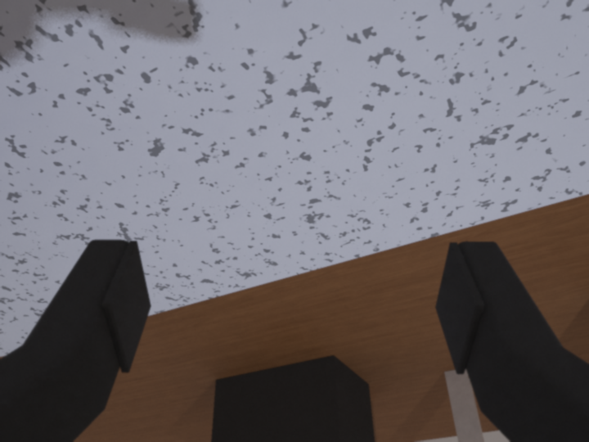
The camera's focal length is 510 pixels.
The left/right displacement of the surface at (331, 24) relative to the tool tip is 18 millimeters to the right.
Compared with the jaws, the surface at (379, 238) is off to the right.
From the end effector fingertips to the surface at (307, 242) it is 284 millimeters.
